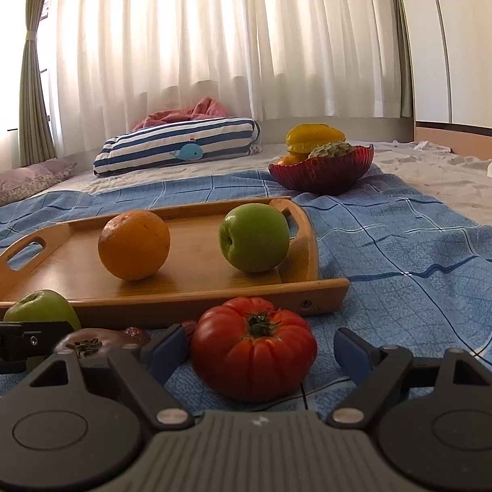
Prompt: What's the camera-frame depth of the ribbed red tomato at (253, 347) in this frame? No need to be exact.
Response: 0.13 meters

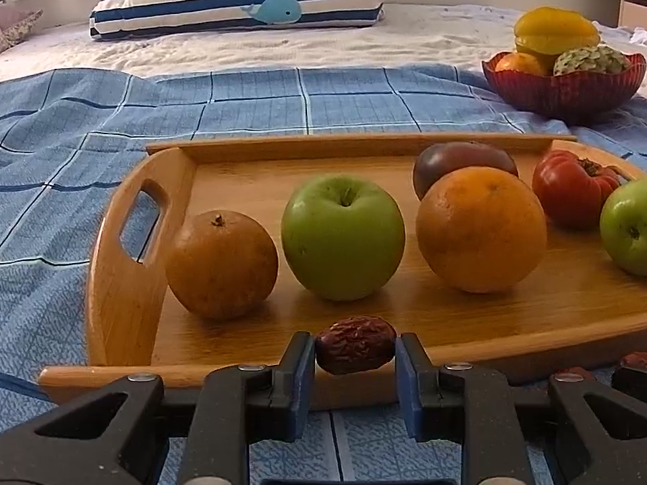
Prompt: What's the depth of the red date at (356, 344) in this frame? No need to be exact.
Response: 0.16 meters

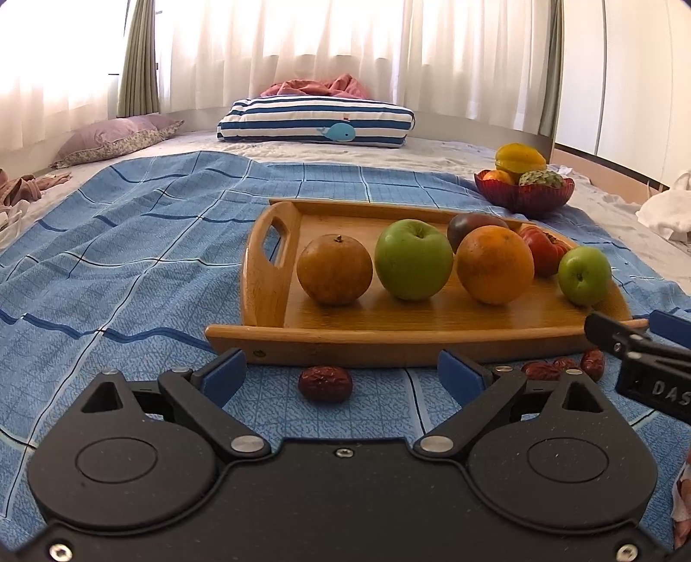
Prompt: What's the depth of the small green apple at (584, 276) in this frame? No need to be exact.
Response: 0.24 meters

